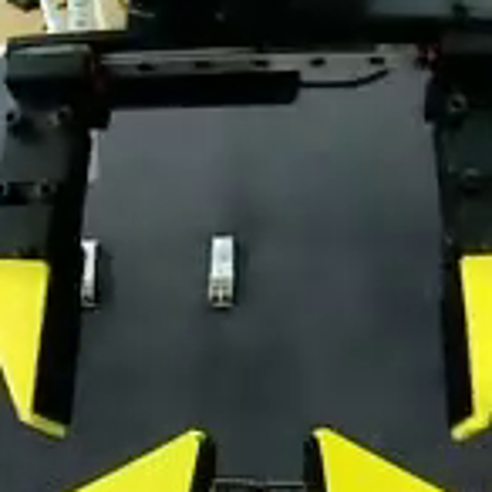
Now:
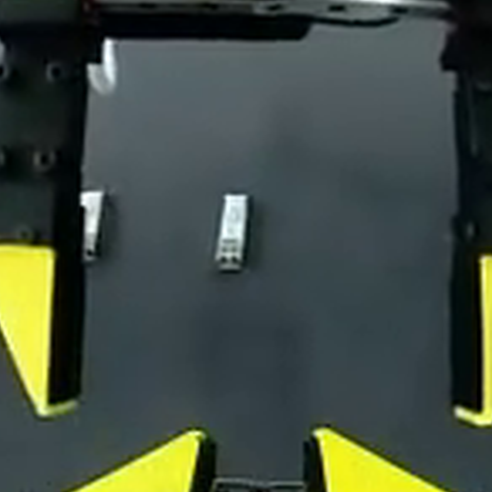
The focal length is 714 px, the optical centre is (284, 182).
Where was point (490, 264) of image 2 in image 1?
[471, 264]
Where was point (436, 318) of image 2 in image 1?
[421, 341]
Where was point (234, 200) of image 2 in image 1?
[221, 242]
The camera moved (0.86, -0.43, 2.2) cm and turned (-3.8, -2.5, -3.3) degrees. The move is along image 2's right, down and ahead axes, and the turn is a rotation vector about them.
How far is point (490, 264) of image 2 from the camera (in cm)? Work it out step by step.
In image 1: (471, 264)
Lens distortion: too large to triangulate
Estimated depth ~ 14.2 cm
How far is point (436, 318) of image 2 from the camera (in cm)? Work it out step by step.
In image 1: (421, 341)
Lens distortion: too large to triangulate
Estimated depth ~ 37.0 cm
